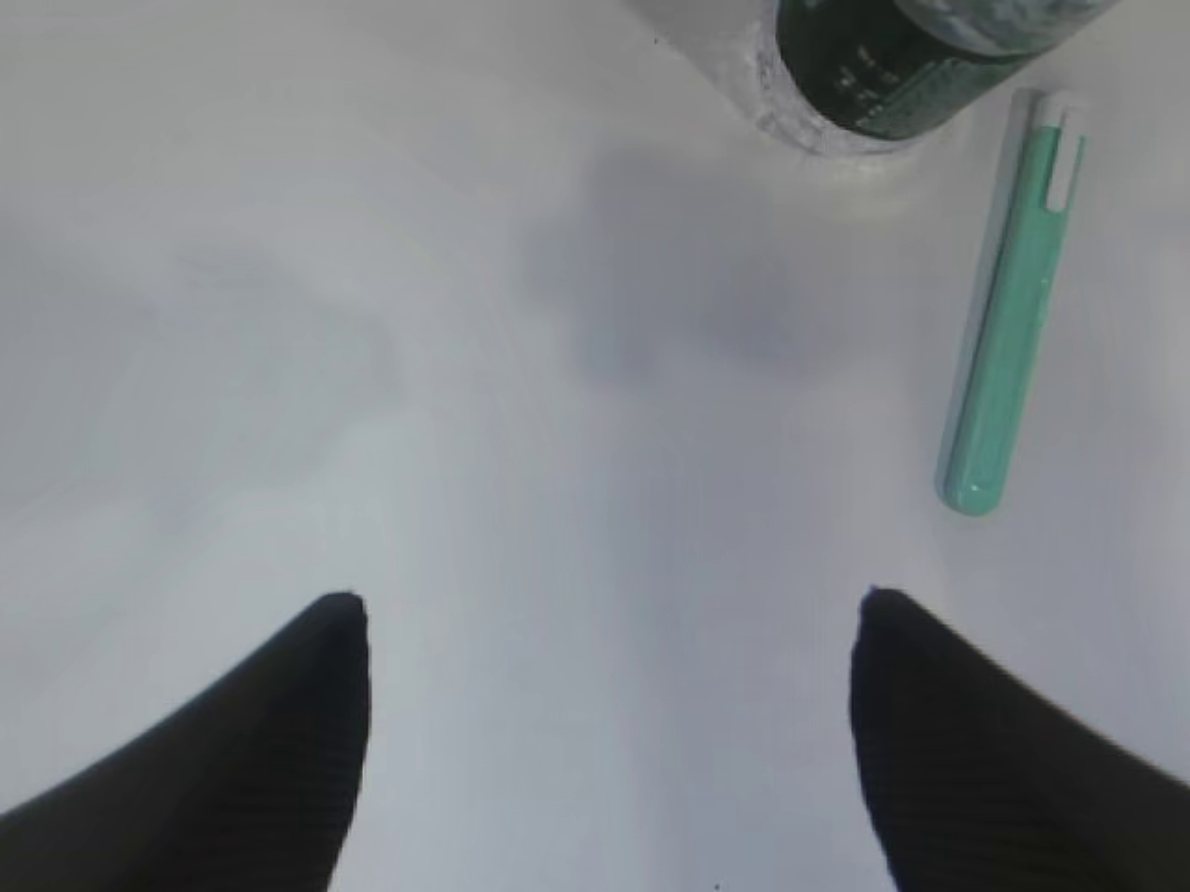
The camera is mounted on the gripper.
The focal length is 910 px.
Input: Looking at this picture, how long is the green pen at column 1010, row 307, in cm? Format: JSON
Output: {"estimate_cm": 12.6}
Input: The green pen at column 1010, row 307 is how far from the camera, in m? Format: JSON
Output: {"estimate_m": 0.270}
